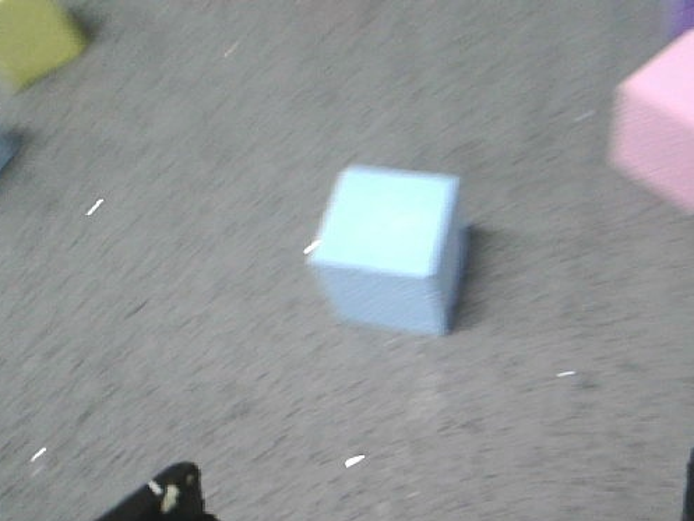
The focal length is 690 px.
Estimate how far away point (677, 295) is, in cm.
35.8
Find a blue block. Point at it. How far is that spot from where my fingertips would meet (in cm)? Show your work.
Where the fingertips would meet: pixel (450, 507), depth: about 11.7 cm
Blue block: pixel (388, 257), depth: about 31.8 cm
Ahead = object depth - fingertip depth = 31.8 - 11.7 = 20.1 cm
Right of the fingertips: about -2.3 cm
Down from the fingertips: about -6.0 cm
Distance = sqrt(ahead^2 + right^2 + down^2) = sqrt(20.1^2 + (-2.3)^2 + (-6.0)^2) = 21.1 cm
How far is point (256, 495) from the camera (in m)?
0.33
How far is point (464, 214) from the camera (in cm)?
39.9
